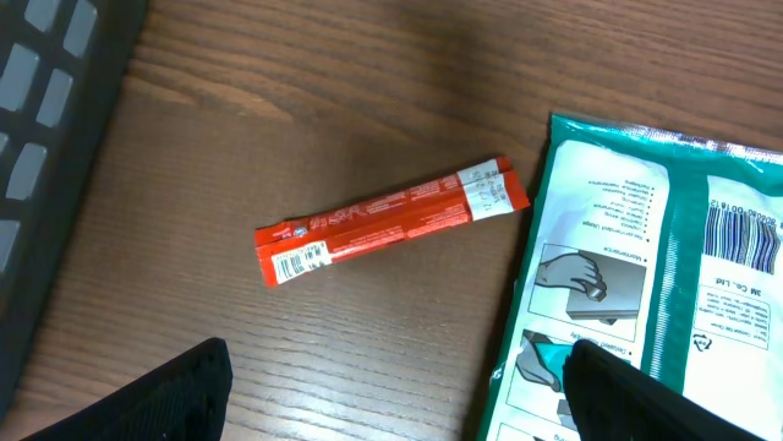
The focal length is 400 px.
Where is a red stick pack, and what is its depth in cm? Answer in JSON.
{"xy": [302, 244], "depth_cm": 22.9}
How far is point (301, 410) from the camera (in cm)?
22.5
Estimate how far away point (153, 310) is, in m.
0.228
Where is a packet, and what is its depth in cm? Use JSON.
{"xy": [651, 279], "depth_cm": 19.8}
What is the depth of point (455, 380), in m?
0.228
